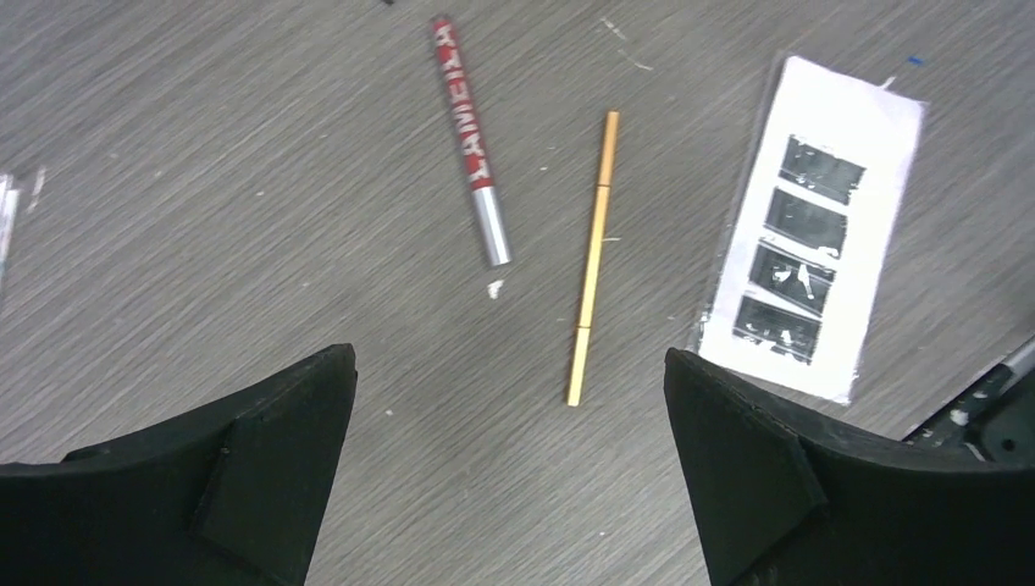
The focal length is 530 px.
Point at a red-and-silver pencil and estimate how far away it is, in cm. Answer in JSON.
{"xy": [447, 43], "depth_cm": 26.7}
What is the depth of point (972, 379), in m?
0.277
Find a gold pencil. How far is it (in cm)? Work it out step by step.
Pixel: (598, 226)
Endpoints: (573, 406), (614, 111)
Size in pixels = sqrt((614 - 573)**2 + (406 - 111)**2) = 298 px
Physical size ~ 15.3 cm
Distance from the camera = focal length * physical size / size in pixels = 530 * 15.3 / 298 = 27.2 cm
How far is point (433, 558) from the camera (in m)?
0.265
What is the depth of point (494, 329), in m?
0.271
